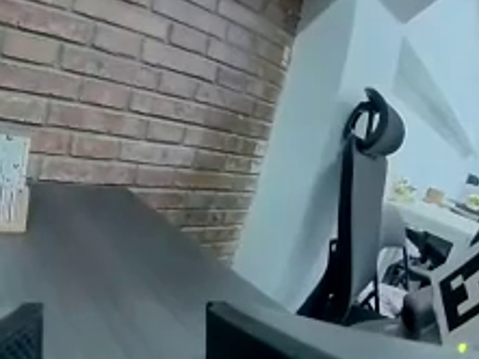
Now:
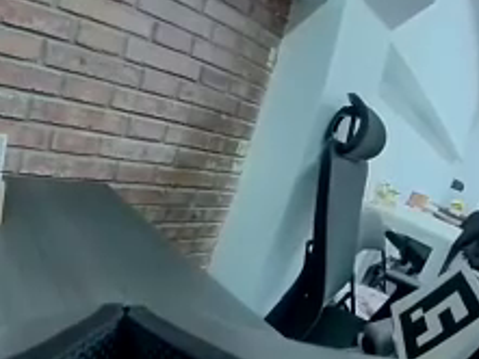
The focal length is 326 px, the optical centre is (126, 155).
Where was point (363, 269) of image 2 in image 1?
[383, 267]
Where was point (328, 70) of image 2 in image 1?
[343, 66]
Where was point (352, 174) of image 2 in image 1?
[372, 170]
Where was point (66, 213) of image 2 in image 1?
[89, 217]
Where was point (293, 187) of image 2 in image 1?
[313, 186]
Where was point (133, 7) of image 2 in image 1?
[147, 9]
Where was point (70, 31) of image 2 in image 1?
[86, 34]
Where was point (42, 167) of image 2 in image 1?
[61, 173]
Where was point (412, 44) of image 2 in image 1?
[424, 37]
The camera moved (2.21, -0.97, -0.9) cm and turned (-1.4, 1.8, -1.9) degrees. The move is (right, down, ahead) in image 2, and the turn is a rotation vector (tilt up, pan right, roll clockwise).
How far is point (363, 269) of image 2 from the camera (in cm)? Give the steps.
Match in image 1: (383, 267)
Lens distortion: too large to triangulate
Estimated depth ≈ 204.4 cm
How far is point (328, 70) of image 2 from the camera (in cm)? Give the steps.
Match in image 1: (343, 66)
Lens distortion: too large to triangulate
Estimated depth ≈ 81.7 cm
